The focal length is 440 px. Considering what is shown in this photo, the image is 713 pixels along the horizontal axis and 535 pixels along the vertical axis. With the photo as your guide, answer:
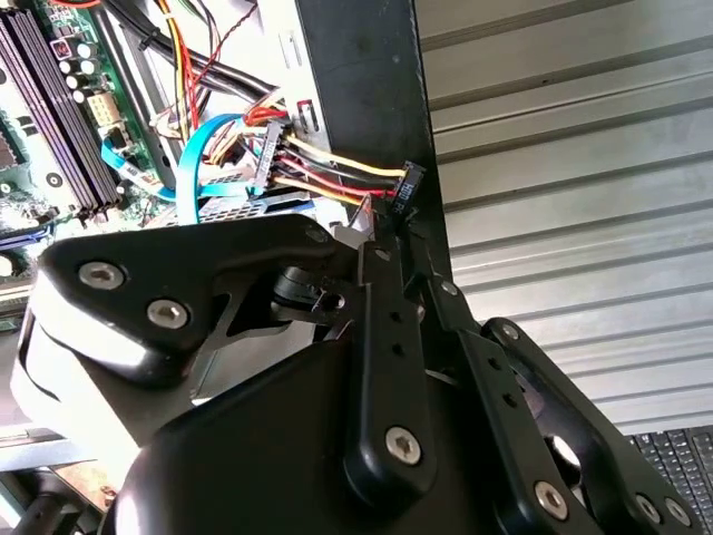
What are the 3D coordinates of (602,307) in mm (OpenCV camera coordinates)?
(220, 37, 390)

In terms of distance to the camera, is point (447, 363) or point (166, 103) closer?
point (447, 363)

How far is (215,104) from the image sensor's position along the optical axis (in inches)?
11.41

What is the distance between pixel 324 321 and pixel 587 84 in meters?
0.29

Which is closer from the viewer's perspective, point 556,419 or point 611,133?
point 556,419

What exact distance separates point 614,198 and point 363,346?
1.099ft

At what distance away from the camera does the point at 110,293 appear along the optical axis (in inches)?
2.73

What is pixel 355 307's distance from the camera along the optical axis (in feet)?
0.32

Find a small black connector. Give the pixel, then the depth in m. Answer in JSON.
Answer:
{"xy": [408, 193], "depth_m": 0.154}

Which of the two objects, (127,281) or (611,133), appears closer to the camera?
(127,281)

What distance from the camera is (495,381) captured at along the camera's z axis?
0.292ft

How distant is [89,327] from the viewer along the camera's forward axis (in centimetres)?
6.6

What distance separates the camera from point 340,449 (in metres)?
0.07

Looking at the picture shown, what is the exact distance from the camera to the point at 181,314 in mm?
73

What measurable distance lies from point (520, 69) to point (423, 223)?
0.20 m

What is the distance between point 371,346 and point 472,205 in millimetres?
288

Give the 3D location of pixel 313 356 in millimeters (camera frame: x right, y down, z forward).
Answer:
(-8, 17, 83)

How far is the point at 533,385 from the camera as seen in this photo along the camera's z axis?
11.0 cm
